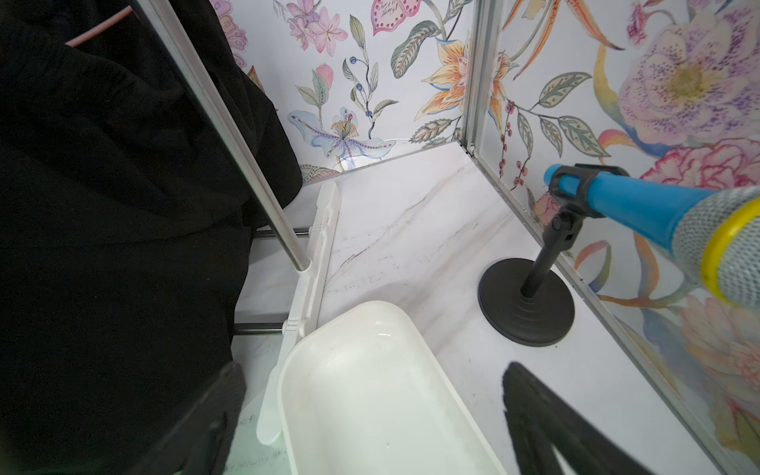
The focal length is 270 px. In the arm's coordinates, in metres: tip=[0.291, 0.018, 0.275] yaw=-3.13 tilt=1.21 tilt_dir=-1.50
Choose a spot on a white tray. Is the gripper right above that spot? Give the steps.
White tray: at (373, 411)
Spot straight below the gripper: (413, 453)
Error right in the image ≈ -0.043 m
Error up in the image ≈ 0.035 m
Image right, in the arm's axes = (cos(yaw), sin(yaw)) = (cos(-3.13), sin(-3.13)) = (-1.000, -0.012)
Image up, in the arm's axes = (-sin(yaw), cos(yaw)) = (0.012, -1.000)
Move = error right × image right + error up × image up = -0.043 × (-1.000, -0.012) + 0.035 × (0.012, -1.000) = (0.043, -0.034) m
Goal = tip + move = (0.291, 0.018) + (0.043, -0.034) = (0.334, -0.016) m
Length of the move = √(0.043² + (-0.034)²) = 0.055 m
Lined up (within 0.02 m)? 0.055 ≥ 0.02, so no
